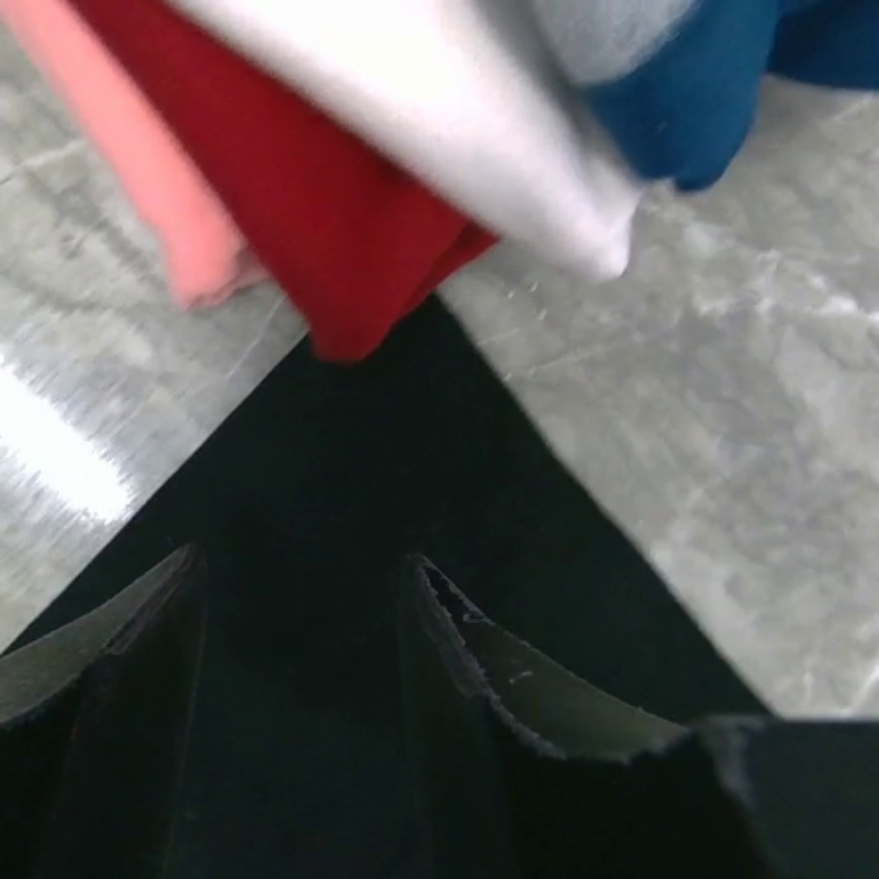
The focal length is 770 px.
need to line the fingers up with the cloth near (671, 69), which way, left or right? Should be right.
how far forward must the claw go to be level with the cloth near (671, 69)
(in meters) 0.009 m forward.
